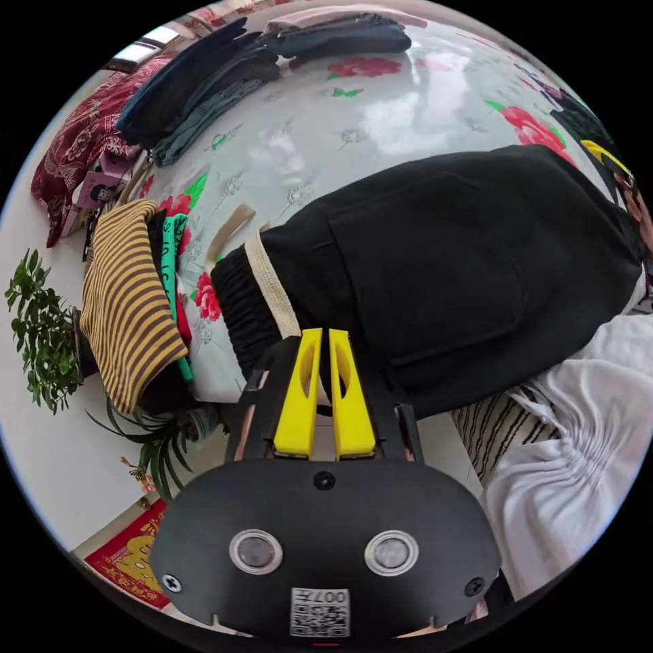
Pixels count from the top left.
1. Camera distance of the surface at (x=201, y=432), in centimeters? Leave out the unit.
76.2
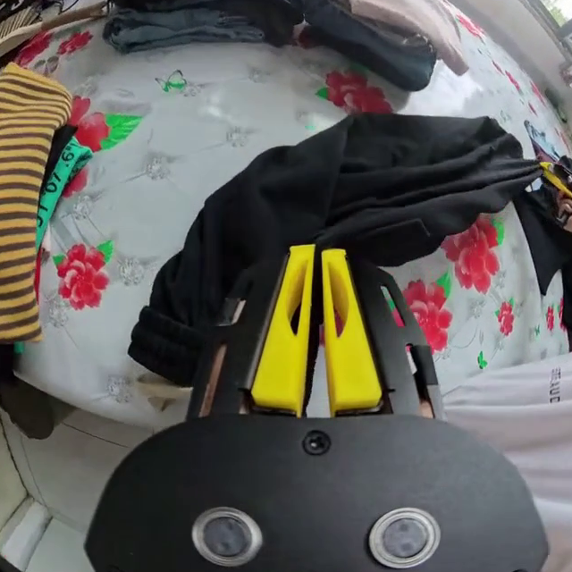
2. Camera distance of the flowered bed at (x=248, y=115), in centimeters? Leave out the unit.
31.8
